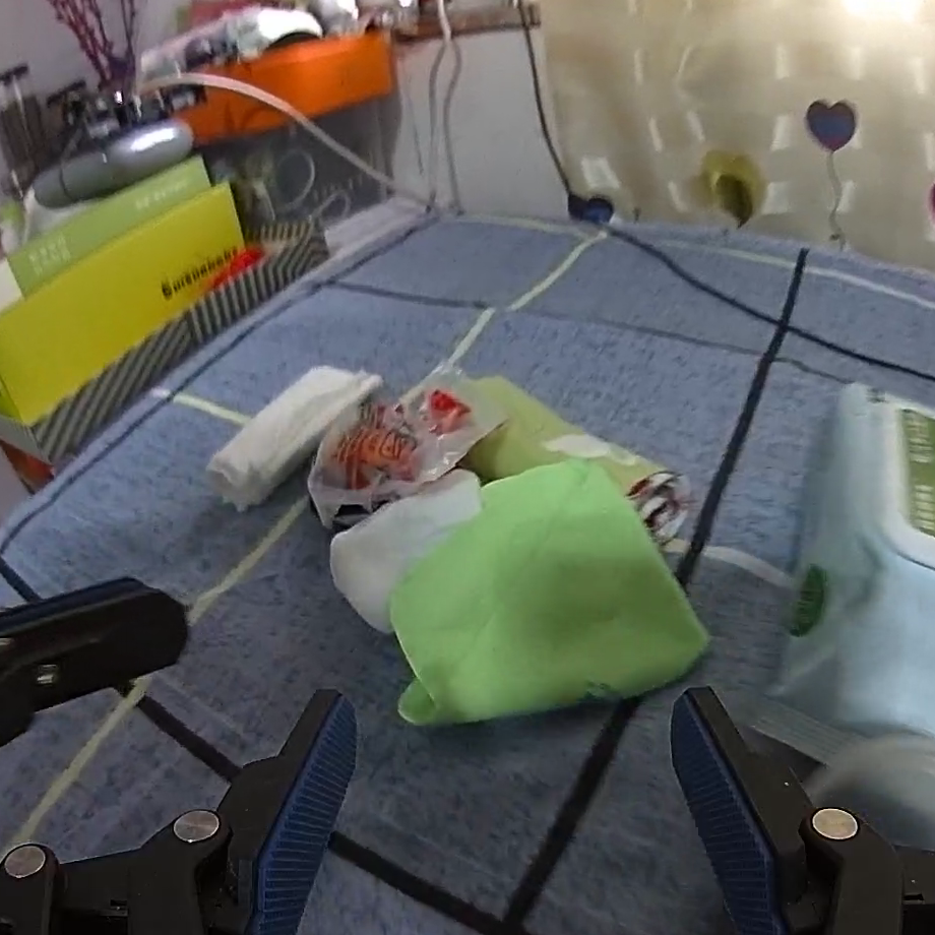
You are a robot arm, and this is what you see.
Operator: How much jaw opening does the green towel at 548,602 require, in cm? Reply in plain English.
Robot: Just about 9.0 centimeters.
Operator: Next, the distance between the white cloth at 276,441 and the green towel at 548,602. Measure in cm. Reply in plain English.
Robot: Roughly 16.0 centimeters.
